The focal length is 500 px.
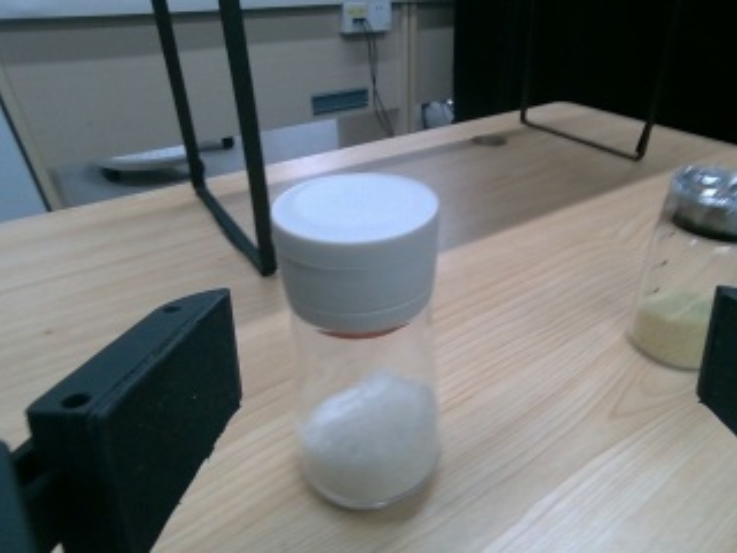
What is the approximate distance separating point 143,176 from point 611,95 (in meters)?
1.902

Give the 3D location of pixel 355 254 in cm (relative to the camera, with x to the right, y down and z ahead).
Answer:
(-0.4, -0.9, 20.1)

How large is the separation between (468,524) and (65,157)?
167.3 centimetres

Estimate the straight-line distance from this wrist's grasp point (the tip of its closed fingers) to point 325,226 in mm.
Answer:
106

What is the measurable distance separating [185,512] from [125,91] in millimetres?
1555

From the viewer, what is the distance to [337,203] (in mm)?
223

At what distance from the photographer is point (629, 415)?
30.7 cm

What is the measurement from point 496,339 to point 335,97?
1668 millimetres

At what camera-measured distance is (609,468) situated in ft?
0.901

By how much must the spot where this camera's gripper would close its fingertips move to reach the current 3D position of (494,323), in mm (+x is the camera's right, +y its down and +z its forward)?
(81, 30, 282)

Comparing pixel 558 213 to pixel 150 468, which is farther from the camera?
pixel 558 213

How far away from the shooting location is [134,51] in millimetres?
1494

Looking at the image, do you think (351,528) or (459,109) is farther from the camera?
(459,109)

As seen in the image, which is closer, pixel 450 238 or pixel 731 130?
pixel 450 238

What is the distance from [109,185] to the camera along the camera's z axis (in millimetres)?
2194

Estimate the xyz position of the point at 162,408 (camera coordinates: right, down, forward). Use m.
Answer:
(-0.029, 0.019, 0.073)

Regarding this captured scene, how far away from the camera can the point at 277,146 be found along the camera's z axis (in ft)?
7.455

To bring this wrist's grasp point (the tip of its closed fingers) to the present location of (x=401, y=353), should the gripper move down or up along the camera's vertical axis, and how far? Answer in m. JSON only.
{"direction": "down", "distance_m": 0.029}

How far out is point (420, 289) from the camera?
22.1 cm

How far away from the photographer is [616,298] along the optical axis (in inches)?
16.38

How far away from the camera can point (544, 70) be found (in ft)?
4.654

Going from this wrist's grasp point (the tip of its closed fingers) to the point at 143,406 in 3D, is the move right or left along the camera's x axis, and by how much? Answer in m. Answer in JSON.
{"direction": "left", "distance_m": 0.050}

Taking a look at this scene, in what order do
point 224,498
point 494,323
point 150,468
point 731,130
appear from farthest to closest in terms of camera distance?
1. point 731,130
2. point 494,323
3. point 224,498
4. point 150,468

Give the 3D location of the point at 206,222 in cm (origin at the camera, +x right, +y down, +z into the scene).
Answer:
(-17.8, -6.0, 57.3)

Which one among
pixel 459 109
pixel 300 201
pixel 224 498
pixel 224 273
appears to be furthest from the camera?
pixel 459 109

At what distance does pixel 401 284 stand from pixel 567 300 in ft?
0.843

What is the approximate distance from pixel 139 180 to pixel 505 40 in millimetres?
1601
